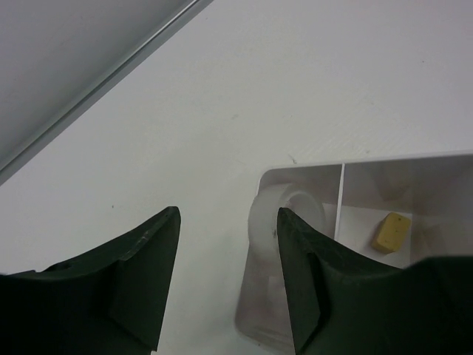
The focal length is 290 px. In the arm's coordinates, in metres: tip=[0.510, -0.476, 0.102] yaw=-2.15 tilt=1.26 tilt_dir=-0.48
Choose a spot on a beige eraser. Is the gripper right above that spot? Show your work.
Beige eraser: pixel (390, 231)
Going straight down, the gripper lands at: (264, 238)
Offset right in the picture ≈ 0.088 m
Offset up in the picture ≈ -0.003 m
Picture right, in the arm's axes = (cos(yaw), sin(yaw)) = (cos(-2.15), sin(-2.15)) = (-0.547, -0.837)
Picture up, in the arm's axes = (-sin(yaw), cos(yaw)) = (0.837, -0.547)
Move = offset right × picture right + offset up × picture up = 0.088 × (-0.547, -0.837) + (-0.003) × (0.837, -0.547) = (-0.051, -0.072) m
New position = tip + move = (0.510, -0.476) + (-0.051, -0.072) = (0.459, -0.548) m
Length of the move = √((-0.051)² + (-0.072)²) = 0.088 m
Lined up (within 0.02 m)? 0.088 ≥ 0.02, so no
